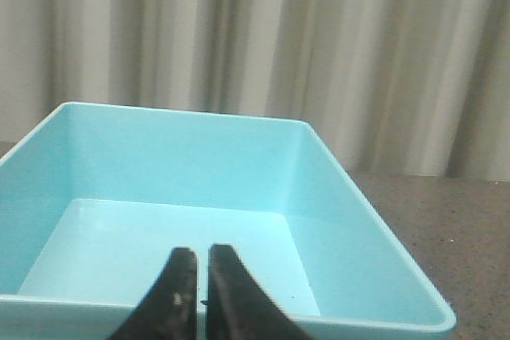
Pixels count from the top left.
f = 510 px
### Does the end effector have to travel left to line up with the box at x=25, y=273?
Yes

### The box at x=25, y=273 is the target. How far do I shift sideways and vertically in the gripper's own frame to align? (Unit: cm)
Left 12.8 cm; down 14.0 cm.

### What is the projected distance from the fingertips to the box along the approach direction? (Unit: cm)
Approx. 23.5 cm.

